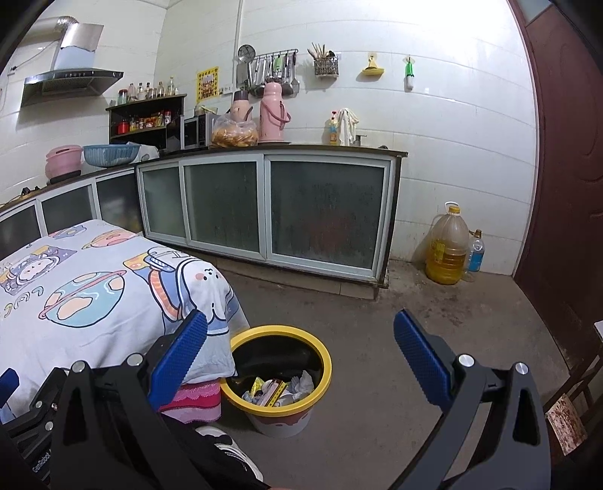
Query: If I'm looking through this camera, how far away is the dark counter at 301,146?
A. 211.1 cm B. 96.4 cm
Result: B
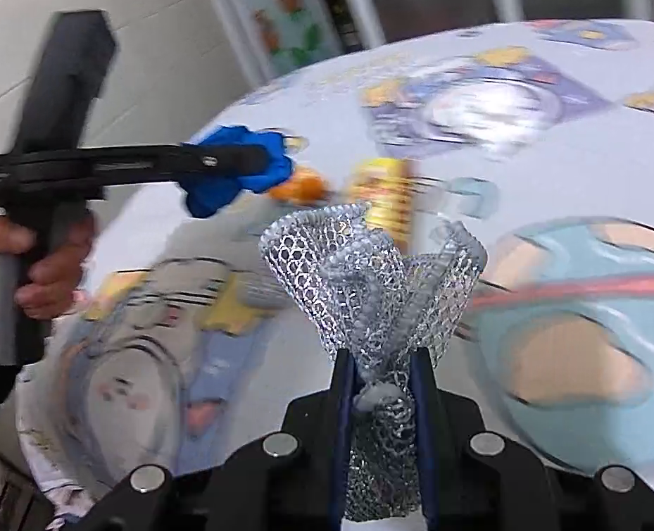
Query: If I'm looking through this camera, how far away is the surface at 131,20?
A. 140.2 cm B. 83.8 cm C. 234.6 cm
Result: A
